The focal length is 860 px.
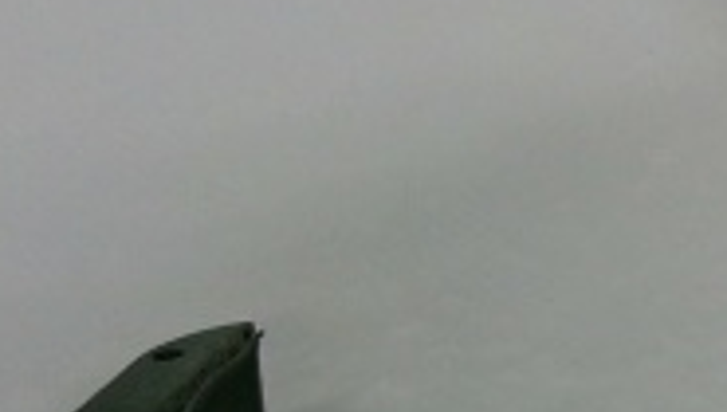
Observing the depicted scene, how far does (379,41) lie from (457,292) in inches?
1.96

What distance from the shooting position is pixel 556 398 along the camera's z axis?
0.338ft

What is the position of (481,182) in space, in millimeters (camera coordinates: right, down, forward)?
(17, -3, 125)

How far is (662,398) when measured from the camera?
3.95 inches

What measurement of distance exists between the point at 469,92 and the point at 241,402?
69 millimetres

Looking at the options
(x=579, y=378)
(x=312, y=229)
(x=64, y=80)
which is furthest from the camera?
(x=64, y=80)

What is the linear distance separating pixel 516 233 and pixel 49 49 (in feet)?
0.279

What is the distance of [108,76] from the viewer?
150mm

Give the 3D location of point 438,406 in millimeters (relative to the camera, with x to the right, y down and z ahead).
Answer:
(9, 25, 106)

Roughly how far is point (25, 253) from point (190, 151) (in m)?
0.027

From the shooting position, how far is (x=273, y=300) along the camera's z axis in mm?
119

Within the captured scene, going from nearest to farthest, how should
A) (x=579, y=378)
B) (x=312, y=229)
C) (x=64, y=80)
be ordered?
(x=579, y=378) → (x=312, y=229) → (x=64, y=80)

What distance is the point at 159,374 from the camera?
8.0 centimetres

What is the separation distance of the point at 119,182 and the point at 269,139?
0.073ft

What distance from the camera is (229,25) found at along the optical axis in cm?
15.2

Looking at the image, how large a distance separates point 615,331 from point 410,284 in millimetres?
28

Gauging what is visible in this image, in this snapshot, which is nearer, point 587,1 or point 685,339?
point 685,339

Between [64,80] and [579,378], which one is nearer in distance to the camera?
[579,378]

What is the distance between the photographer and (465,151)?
0.129m

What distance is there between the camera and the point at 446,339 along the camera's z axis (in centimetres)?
11.1

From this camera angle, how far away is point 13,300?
0.127 metres

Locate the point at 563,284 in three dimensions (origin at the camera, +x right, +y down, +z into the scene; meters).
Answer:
(0.027, 0.010, 0.112)

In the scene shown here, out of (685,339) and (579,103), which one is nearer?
(685,339)
